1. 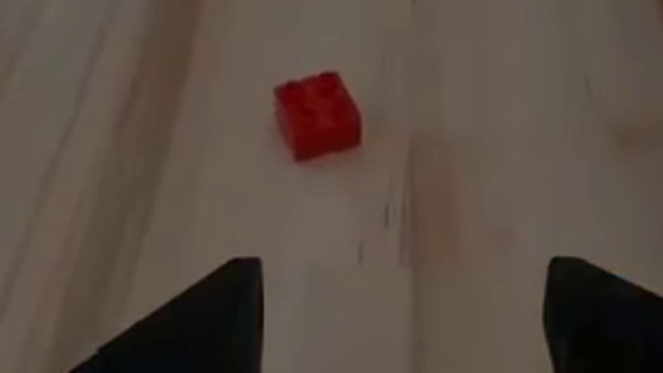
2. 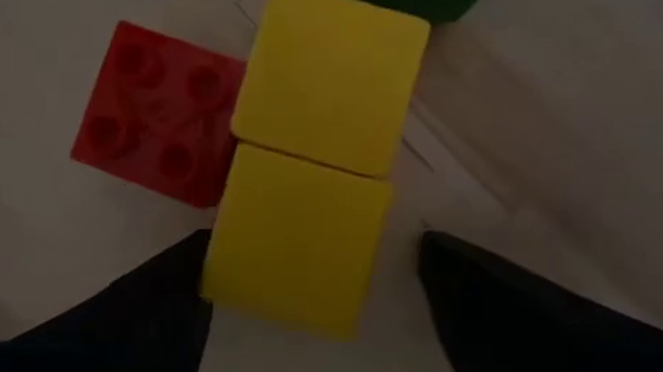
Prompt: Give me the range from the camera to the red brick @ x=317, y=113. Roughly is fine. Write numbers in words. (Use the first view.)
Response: Thirty-five centimetres

